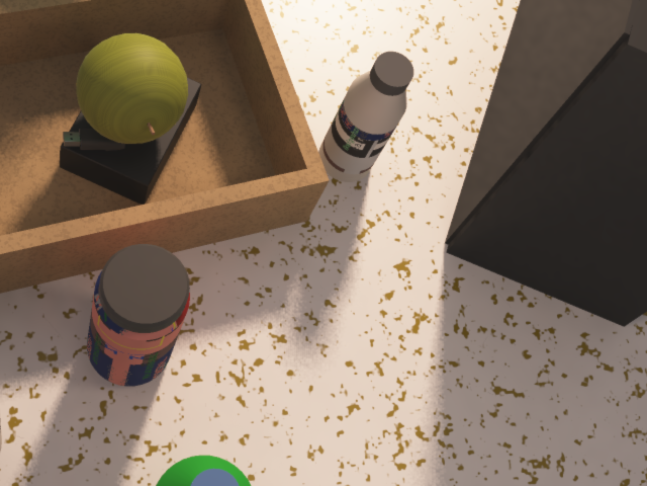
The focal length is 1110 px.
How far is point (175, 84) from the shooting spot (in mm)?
794

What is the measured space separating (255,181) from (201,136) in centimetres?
10.7

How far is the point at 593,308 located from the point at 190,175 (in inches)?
13.74

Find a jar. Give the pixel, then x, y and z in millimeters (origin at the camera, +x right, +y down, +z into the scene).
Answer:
(136, 314), at (-117, 45, 698)

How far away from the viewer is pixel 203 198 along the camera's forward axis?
805 millimetres

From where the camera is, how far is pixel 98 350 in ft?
2.52

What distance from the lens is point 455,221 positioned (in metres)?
0.92

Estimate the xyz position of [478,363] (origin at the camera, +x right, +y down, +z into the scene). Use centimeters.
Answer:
(12.4, 9.6, 88.9)

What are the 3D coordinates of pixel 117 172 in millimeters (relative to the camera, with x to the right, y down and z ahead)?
(-155, -53, 837)

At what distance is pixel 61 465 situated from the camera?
782mm

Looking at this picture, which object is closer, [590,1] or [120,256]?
[120,256]

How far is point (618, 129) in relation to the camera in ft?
2.33

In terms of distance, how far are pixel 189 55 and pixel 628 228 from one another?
0.39m

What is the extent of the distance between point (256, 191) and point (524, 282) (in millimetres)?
251

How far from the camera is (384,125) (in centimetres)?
83.9

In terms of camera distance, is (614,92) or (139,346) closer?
(614,92)

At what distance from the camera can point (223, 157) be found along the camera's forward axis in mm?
904

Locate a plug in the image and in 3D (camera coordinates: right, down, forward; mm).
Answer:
[90, 140], at (-173, -76, 825)

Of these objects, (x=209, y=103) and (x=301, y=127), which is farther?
(x=209, y=103)
